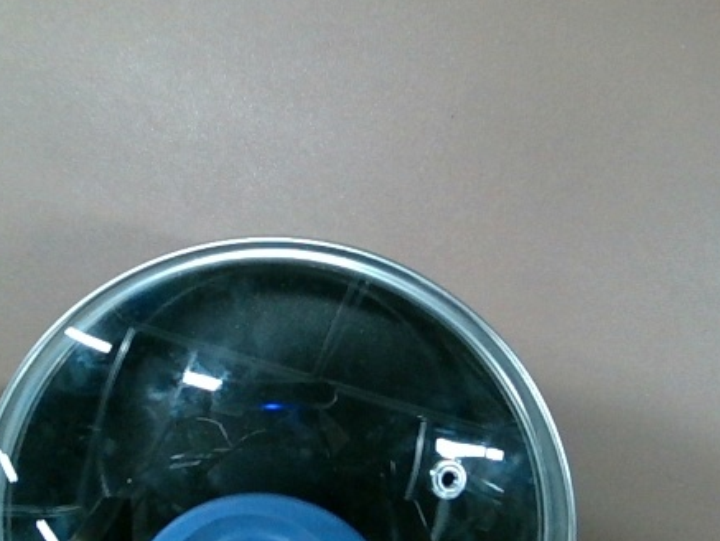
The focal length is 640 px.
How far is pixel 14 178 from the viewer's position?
9.98 inches

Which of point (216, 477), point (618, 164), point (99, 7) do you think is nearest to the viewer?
point (216, 477)

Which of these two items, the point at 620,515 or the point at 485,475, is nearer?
the point at 485,475

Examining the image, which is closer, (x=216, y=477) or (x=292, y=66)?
(x=216, y=477)

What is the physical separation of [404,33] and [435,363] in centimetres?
14.5

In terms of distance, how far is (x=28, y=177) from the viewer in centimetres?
25.4

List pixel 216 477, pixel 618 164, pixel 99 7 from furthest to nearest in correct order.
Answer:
pixel 618 164
pixel 99 7
pixel 216 477

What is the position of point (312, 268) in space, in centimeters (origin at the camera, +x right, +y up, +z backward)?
(-1.4, 0.1, -18.3)

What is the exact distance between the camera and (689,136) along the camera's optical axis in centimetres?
28.0

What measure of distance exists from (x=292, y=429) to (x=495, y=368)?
0.06 metres

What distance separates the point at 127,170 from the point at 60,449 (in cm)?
12.2

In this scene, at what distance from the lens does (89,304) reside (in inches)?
7.00

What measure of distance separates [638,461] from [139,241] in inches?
9.16

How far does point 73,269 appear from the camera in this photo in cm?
25.7

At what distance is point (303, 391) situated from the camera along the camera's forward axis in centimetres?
18.4

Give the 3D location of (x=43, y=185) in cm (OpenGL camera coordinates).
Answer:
(-13.2, 3.5, -25.5)

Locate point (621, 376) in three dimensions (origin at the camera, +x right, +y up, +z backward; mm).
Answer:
(111, -45, -282)

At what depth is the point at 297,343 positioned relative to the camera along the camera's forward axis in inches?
7.38

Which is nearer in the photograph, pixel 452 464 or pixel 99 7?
pixel 452 464

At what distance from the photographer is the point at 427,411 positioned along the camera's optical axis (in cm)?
19.0

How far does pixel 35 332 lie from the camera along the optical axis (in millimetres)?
257

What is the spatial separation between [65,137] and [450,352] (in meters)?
0.18
